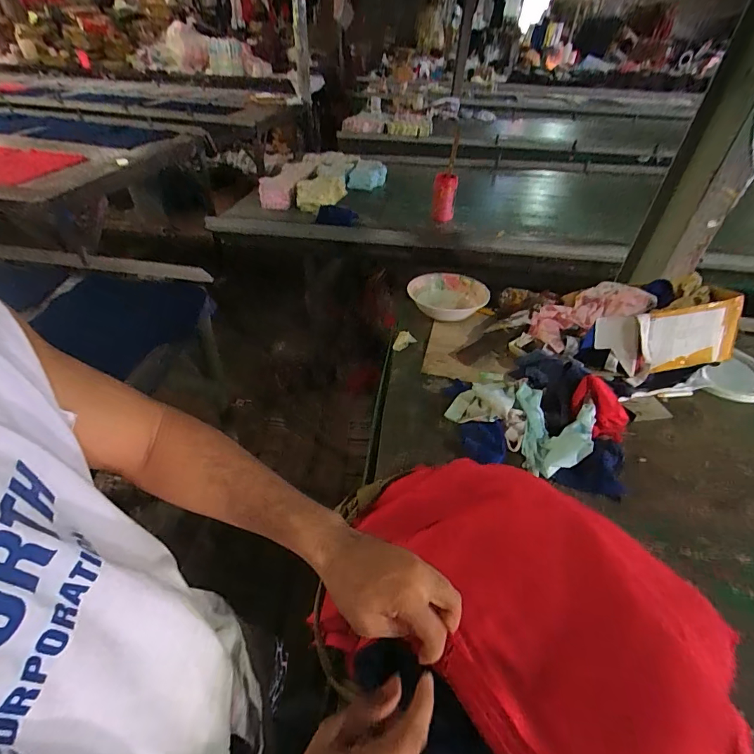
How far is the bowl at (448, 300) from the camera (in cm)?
100.7
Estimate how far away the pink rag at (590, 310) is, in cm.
88.7
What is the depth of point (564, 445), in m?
0.67
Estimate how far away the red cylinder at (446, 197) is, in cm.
167.7
